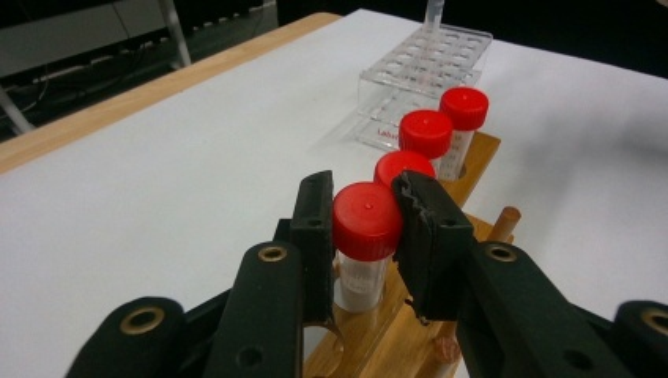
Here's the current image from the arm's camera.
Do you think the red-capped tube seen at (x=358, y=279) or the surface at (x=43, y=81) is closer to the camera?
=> The red-capped tube seen at (x=358, y=279).
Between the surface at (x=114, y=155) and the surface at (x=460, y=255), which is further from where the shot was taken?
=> The surface at (x=114, y=155).
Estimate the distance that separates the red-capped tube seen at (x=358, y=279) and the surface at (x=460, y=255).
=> 3.4 centimetres.
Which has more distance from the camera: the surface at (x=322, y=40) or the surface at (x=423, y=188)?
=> The surface at (x=322, y=40).
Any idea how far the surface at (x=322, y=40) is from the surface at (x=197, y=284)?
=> 44.4 centimetres.
